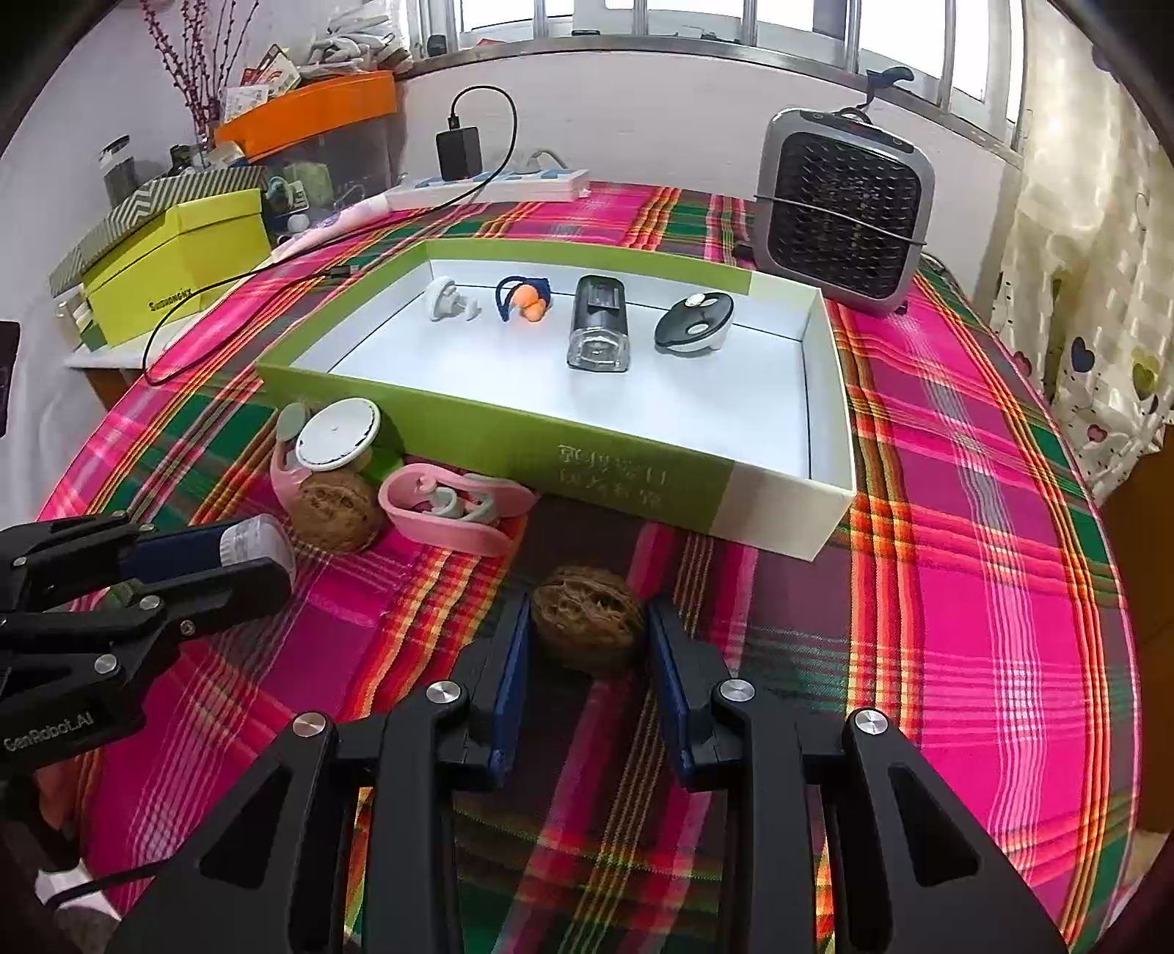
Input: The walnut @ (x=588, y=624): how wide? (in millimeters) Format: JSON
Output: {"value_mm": 30}
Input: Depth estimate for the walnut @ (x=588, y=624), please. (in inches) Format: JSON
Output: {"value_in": 4.1}
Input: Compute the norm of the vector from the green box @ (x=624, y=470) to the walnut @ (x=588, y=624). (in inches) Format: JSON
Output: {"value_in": 1.9}
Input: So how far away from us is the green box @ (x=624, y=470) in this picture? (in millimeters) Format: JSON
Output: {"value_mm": 133}
